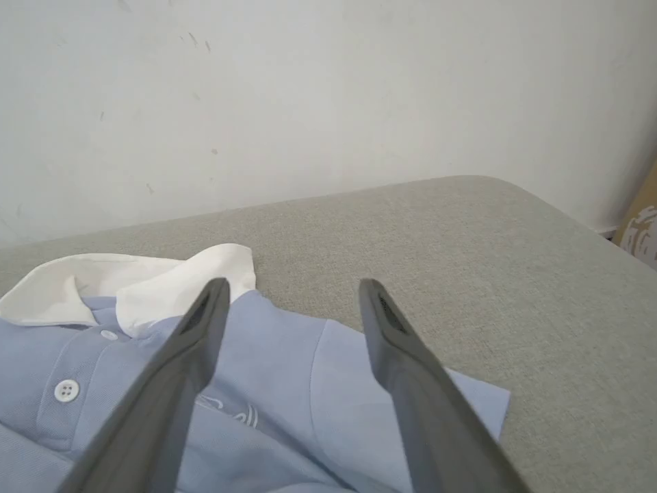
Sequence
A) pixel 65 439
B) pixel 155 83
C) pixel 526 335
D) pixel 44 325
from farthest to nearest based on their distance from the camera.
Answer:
pixel 155 83
pixel 526 335
pixel 44 325
pixel 65 439

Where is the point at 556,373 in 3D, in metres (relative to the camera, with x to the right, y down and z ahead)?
(0.159, 0.089, 0.249)

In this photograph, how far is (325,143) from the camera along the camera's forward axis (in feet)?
1.922

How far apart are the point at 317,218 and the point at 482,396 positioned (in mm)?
266

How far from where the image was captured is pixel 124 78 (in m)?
0.454

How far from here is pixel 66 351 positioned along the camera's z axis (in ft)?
0.659

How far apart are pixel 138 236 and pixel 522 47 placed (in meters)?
0.663

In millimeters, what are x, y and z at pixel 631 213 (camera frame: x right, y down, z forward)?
(724, -80, 855)

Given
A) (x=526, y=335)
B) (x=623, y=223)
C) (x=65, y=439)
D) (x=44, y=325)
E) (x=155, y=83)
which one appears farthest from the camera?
(x=623, y=223)

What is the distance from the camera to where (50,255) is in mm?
377

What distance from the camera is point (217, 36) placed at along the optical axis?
45.5cm

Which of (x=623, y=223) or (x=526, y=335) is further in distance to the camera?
(x=623, y=223)

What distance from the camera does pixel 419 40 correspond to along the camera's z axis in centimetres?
52.7

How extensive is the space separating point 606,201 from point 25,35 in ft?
3.805

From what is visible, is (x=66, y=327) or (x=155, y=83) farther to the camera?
(x=155, y=83)

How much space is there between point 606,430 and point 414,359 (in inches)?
8.84

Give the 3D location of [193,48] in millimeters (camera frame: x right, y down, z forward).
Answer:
(-189, -277, 455)

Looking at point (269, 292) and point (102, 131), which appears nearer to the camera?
point (269, 292)

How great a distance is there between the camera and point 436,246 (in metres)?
0.368

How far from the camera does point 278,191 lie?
0.615 m

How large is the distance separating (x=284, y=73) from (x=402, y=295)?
38.6cm

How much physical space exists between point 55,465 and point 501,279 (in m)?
0.357

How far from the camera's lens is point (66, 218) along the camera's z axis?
0.550 meters
